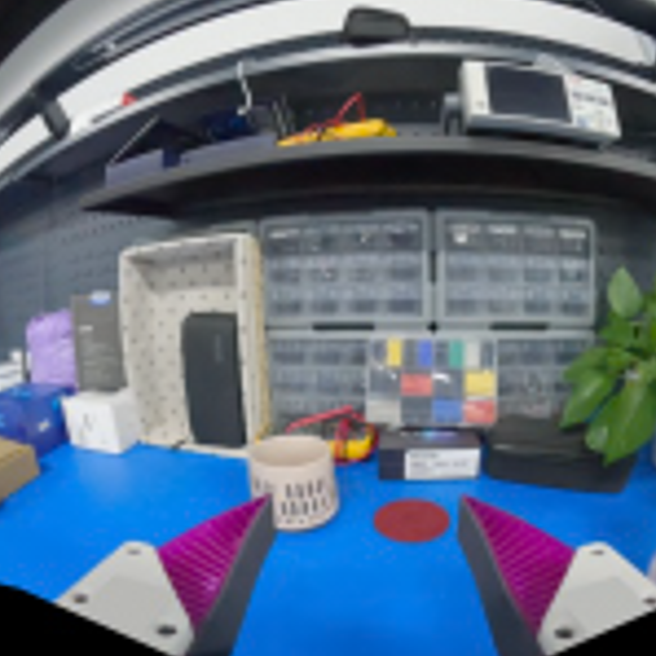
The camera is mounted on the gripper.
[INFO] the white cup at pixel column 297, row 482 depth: 0.368 meters
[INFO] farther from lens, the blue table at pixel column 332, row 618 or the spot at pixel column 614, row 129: The spot at pixel column 614, row 129
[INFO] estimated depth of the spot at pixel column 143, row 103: 0.611 meters
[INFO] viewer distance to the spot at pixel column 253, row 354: 0.579 meters
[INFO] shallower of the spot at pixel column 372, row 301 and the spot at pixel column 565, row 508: The spot at pixel column 565, row 508
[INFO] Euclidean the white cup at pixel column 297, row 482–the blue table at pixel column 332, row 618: 0.146 meters
